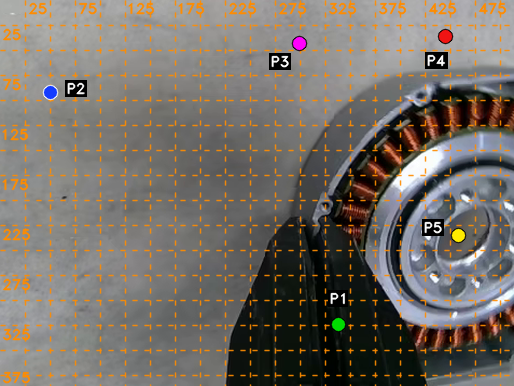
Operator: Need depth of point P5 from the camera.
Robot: 11.4cm
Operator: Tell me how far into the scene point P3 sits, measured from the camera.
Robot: 10.0cm
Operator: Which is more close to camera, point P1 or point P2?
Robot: point P1
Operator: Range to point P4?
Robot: 11.3cm
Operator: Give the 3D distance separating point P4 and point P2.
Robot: 10.0cm
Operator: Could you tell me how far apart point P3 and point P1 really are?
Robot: 6.5cm
